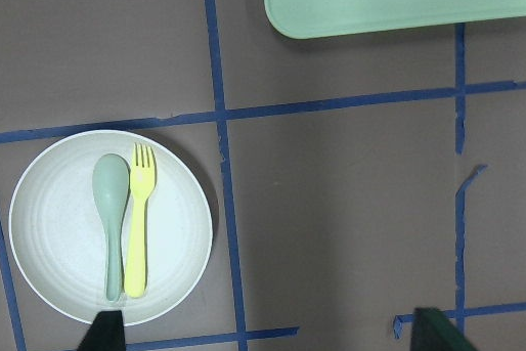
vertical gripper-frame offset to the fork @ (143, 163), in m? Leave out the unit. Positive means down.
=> -0.013
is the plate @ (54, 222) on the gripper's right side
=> No.
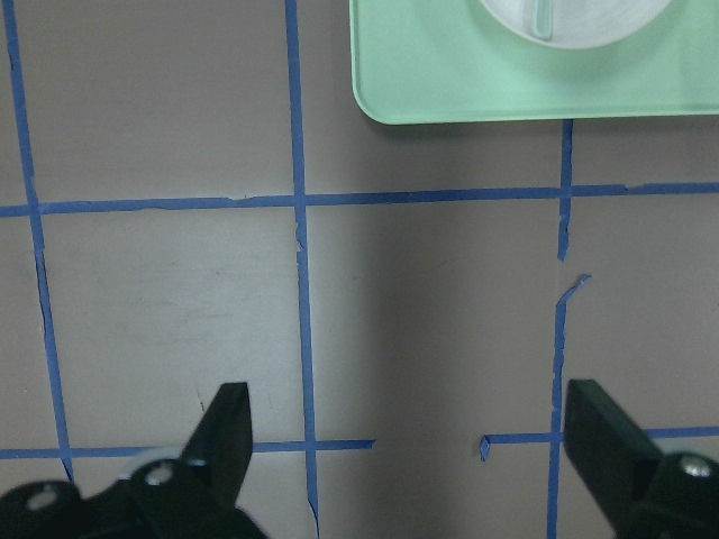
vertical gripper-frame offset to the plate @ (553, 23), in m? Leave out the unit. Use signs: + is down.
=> -0.185
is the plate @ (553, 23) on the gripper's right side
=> Yes.
